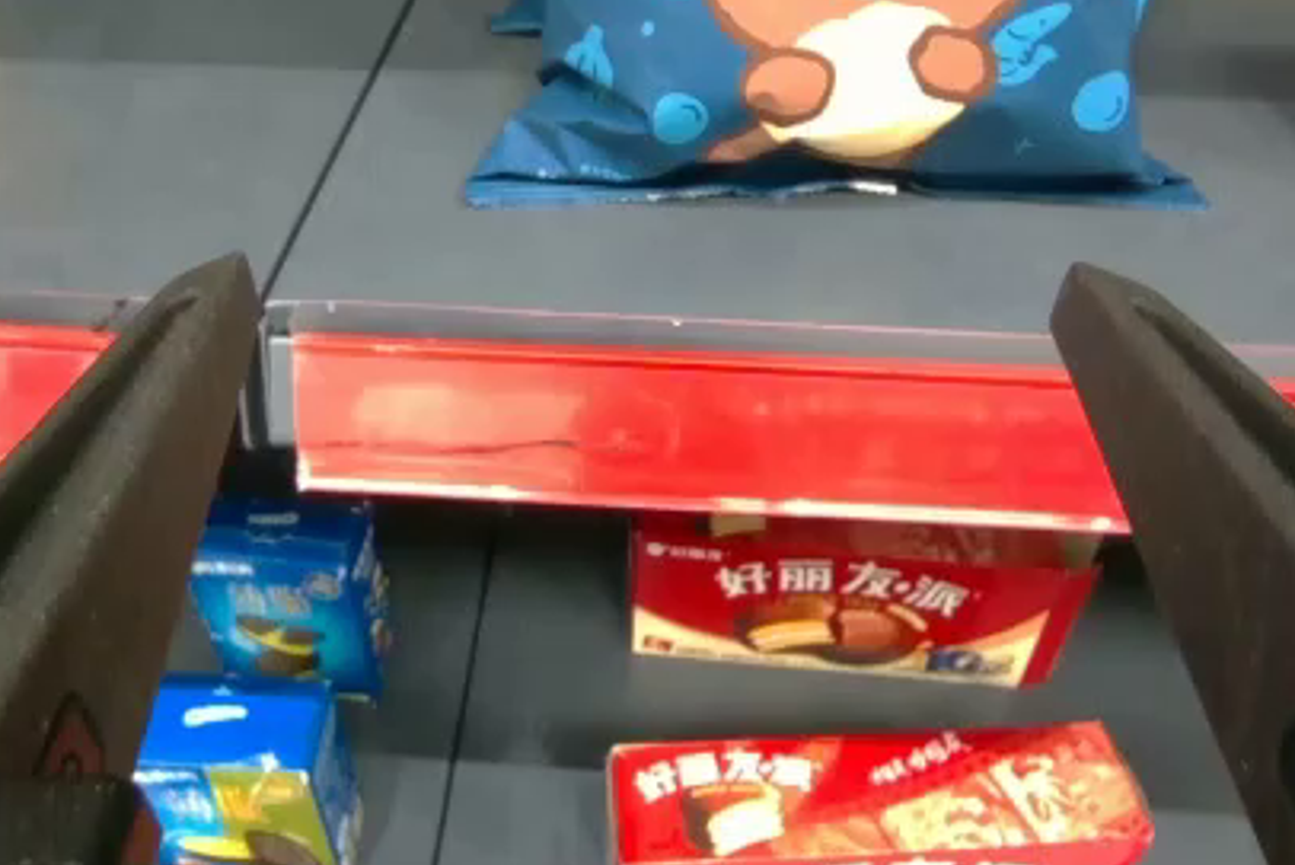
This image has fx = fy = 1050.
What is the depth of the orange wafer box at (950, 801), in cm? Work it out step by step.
True span ≈ 24.4 cm
Edges: (610, 801), (1140, 801)
Span in the image = 1140 − 610 = 530 px
Distance = focal length × true span / span in the image = 1050 × 24.4 / 530 = 48.3 cm
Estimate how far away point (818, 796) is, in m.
0.48
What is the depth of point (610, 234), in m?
0.30
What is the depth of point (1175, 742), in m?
0.62
